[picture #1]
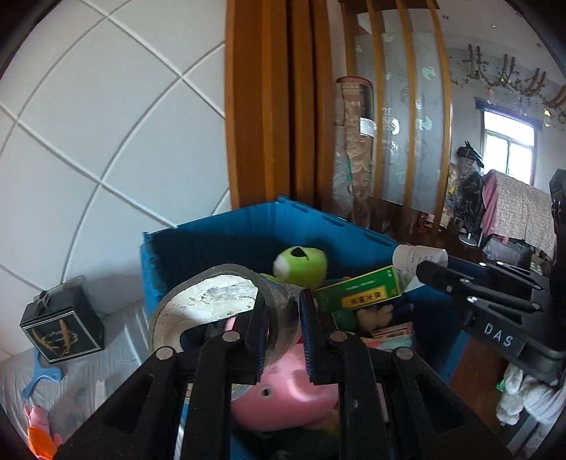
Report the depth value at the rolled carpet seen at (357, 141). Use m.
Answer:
Around 0.972 m
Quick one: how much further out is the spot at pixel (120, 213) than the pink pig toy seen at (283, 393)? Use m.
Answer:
Around 0.377 m
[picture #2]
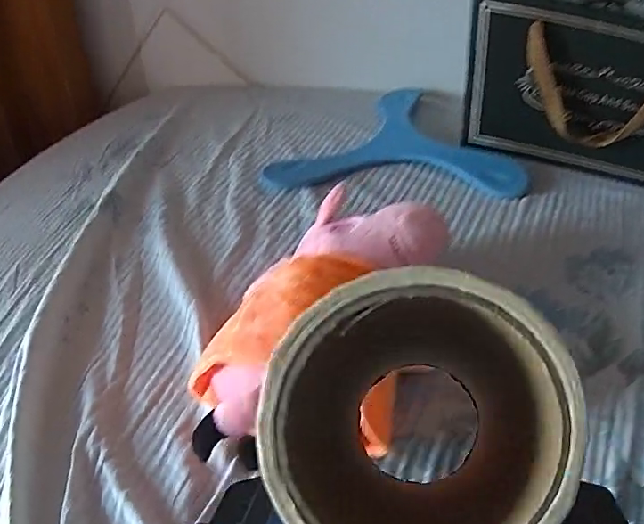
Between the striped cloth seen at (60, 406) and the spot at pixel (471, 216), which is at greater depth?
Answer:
The spot at pixel (471, 216)
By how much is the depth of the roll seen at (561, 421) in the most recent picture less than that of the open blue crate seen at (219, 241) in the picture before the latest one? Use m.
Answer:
0.478 m
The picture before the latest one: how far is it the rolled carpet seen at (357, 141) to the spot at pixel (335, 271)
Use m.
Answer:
Around 0.787 m
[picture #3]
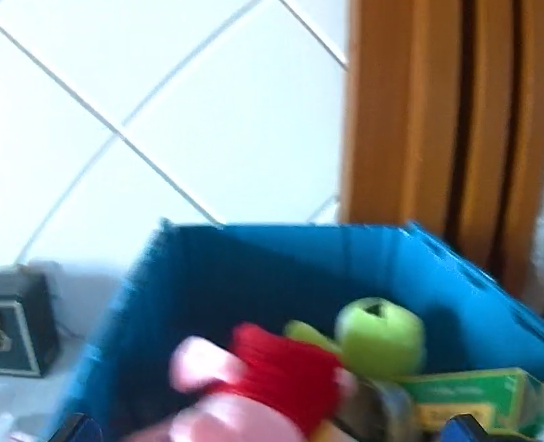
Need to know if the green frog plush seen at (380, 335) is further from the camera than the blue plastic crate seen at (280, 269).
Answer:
No
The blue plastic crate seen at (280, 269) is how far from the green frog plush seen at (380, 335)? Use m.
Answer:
Around 0.266 m
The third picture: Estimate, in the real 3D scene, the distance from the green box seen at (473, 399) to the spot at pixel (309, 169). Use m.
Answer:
Around 0.627 m
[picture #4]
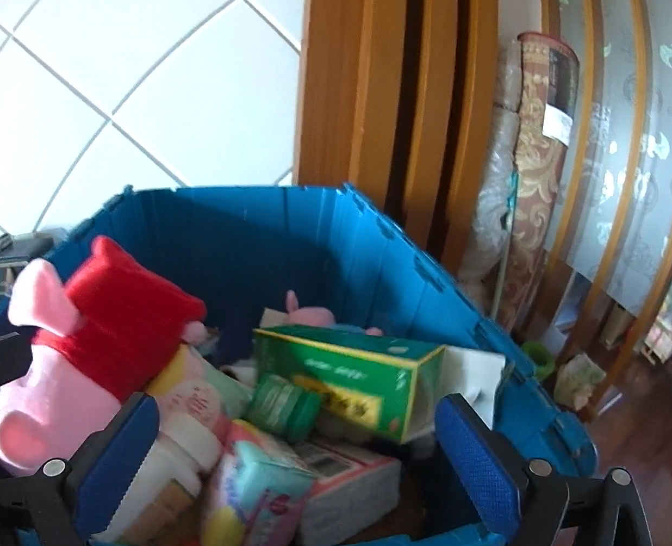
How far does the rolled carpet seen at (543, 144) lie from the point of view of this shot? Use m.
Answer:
Around 0.779 m
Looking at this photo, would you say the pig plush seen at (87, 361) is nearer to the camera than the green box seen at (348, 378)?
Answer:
Yes
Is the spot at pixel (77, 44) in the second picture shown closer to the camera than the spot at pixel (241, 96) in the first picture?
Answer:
No
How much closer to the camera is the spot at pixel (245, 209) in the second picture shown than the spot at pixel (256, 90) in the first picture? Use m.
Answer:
0.079 m
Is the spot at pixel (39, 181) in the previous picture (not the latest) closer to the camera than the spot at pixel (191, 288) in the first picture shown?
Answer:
No
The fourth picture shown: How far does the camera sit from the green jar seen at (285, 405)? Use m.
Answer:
Around 0.219 m
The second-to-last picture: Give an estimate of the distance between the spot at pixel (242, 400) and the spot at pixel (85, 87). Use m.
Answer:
Around 0.699 m
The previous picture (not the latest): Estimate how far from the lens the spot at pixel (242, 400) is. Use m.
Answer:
Around 0.235 m
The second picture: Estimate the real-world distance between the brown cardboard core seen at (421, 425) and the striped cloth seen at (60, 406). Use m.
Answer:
Around 0.255 m
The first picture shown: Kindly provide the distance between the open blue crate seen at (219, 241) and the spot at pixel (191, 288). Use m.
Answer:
Around 0.434 m
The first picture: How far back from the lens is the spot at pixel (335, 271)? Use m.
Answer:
Around 0.492 m
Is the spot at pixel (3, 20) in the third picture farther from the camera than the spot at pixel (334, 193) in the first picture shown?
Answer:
No
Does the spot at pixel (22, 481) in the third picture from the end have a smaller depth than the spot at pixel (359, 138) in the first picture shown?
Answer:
Yes
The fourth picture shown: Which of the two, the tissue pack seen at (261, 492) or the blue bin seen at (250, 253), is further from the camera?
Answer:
The blue bin
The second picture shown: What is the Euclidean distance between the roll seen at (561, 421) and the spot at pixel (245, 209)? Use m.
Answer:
Around 0.458 m
